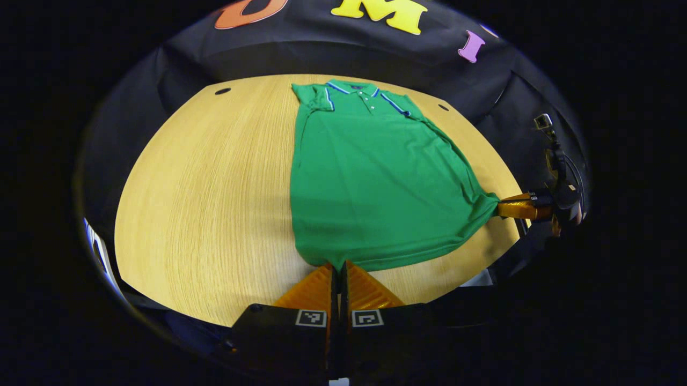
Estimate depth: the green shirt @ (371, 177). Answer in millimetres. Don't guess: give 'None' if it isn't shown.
233
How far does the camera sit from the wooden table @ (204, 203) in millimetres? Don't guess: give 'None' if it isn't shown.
166
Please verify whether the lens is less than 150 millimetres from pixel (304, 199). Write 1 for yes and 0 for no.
0
